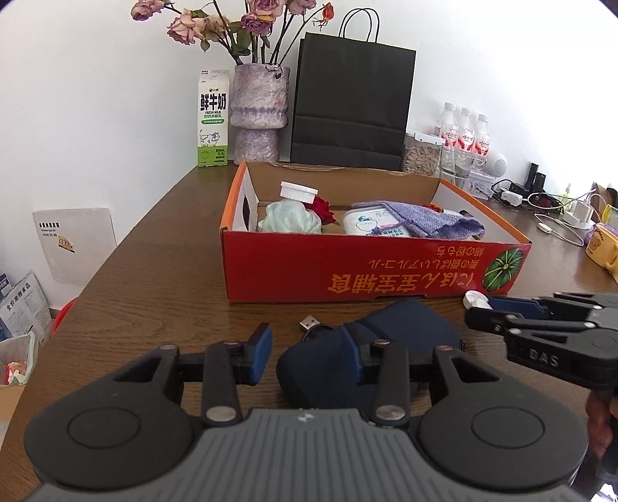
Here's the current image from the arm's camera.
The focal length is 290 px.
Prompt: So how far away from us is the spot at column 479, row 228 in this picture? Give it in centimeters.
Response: 26.4

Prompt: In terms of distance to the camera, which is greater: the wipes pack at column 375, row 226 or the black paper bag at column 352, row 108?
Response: black paper bag

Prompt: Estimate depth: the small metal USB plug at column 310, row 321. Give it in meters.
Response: 0.232

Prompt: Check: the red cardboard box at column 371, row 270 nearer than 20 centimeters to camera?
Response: no

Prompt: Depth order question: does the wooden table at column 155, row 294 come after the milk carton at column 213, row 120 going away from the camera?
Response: no

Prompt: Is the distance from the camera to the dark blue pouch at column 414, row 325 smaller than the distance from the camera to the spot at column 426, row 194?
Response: yes

